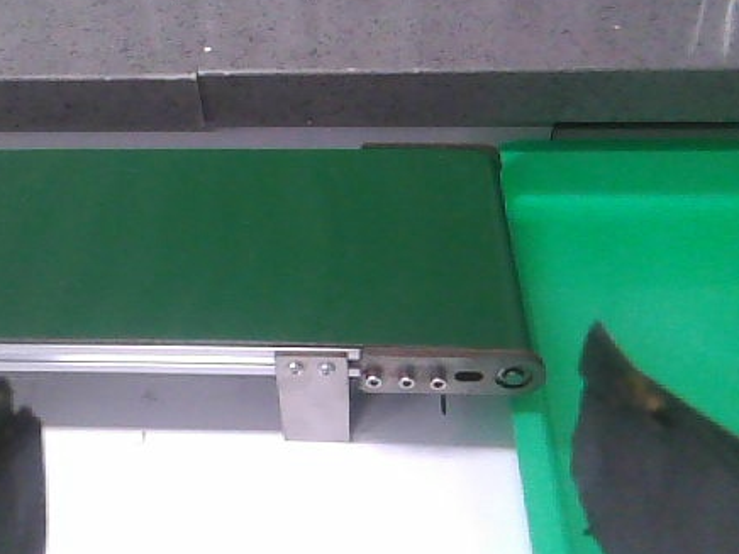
how far forward along the gripper's axis is the bright green bin at [670, 324] relative to the finger tips ~31.2 centimeters
Which side would I find the end plate at [453, 375] on relative to my fingers, left or right? right
tcp to the end plate at [453, 375] along the approach axis, how far ~22.6 centimeters
Would you need to slide right to line up with the bright green bin at [670, 324]? yes
